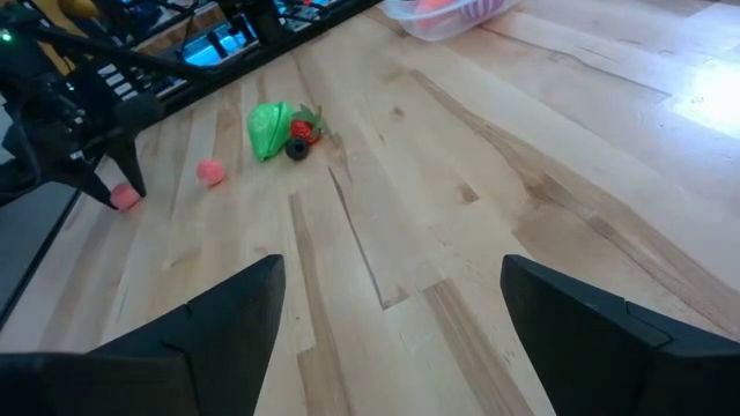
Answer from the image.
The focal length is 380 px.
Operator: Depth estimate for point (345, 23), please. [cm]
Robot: 64.2 cm
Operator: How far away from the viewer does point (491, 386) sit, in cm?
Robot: 17.2 cm
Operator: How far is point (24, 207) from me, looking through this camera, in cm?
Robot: 61.7 cm
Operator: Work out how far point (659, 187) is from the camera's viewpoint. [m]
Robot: 0.208 m
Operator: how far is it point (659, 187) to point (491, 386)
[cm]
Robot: 14.6 cm
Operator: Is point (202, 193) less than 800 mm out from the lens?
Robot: Yes
